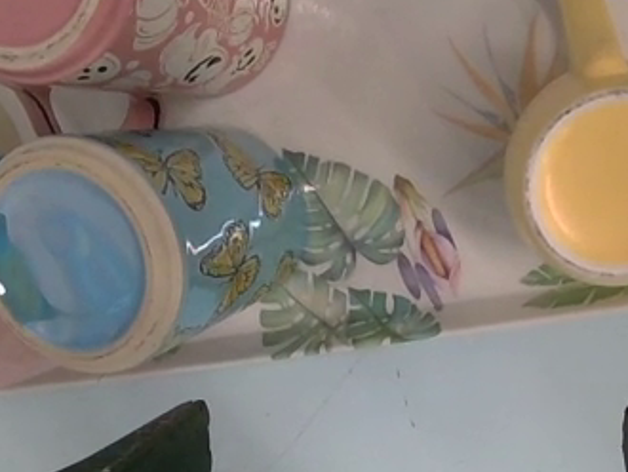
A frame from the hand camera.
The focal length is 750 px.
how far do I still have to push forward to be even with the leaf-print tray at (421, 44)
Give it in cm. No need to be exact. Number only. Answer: 22
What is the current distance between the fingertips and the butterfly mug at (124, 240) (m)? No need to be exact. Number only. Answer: 0.15
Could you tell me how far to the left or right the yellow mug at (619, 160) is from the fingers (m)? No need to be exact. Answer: right by 0.06
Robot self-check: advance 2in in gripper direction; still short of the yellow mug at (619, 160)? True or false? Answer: True.
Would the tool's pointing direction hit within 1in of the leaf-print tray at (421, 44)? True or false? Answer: False.
